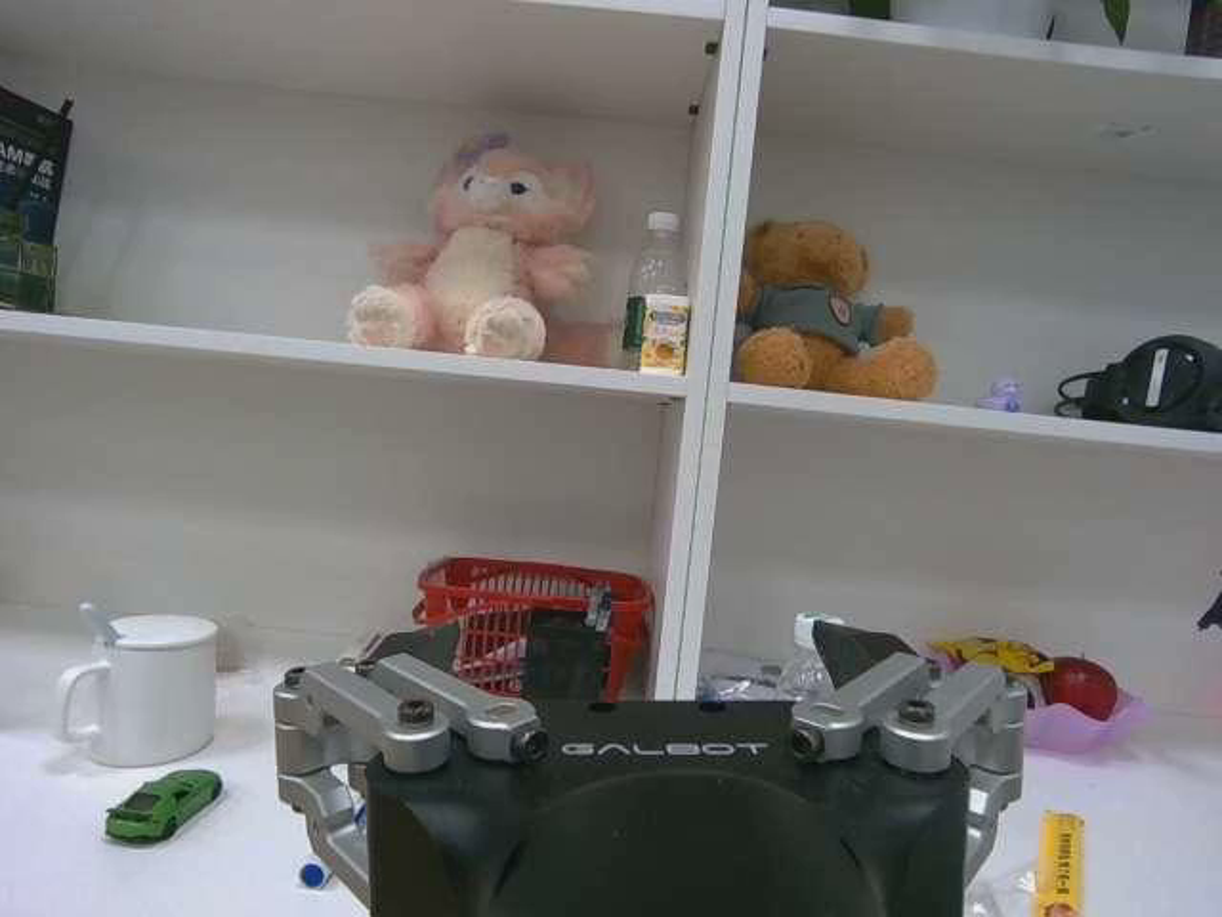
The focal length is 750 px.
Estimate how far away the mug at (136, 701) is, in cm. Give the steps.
Physical size ≈ 11.4 cm
Edges: (129, 767), (146, 615)
Apparent size = √((146 − 129)² + (767 − 615)²) = 153 px
Depth = focal length × physical size ÷ apparent size = 750 × 11.4 ÷ 153 = 55.9 cm
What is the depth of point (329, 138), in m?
0.902
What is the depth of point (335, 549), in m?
0.930
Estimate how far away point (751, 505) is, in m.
0.935
